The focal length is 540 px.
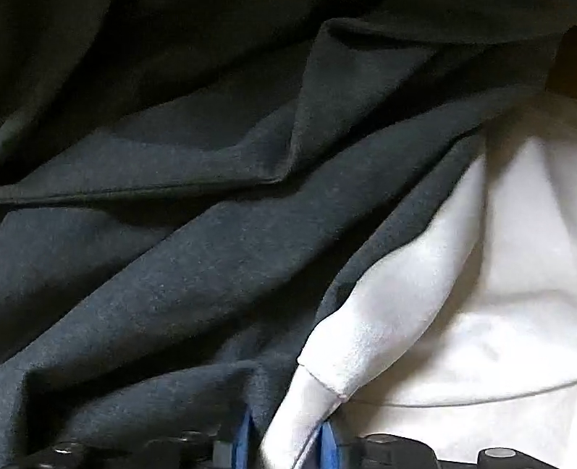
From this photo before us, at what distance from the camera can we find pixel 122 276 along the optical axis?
15.3cm

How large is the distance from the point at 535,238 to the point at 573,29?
149 mm

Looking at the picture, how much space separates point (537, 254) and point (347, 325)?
3.05 inches

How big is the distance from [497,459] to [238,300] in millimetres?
83

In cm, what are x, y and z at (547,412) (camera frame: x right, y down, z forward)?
(8.1, 5.4, 14.8)

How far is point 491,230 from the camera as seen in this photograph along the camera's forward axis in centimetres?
17.7

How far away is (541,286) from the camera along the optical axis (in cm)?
16.5

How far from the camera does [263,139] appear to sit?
0.17m

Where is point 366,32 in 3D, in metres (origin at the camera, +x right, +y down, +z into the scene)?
(0.026, -0.068, 0.171)

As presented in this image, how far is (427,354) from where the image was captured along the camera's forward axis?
15.7cm

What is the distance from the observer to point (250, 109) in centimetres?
17.5

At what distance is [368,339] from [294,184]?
0.05 metres

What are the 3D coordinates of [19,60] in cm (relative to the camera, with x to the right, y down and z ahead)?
(-10.1, -6.8, 18.0)

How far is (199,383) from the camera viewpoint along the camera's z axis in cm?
14.2

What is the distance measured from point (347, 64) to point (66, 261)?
112mm

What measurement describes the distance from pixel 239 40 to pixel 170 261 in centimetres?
8.3

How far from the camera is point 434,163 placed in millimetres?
169

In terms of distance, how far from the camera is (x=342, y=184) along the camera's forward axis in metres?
0.16
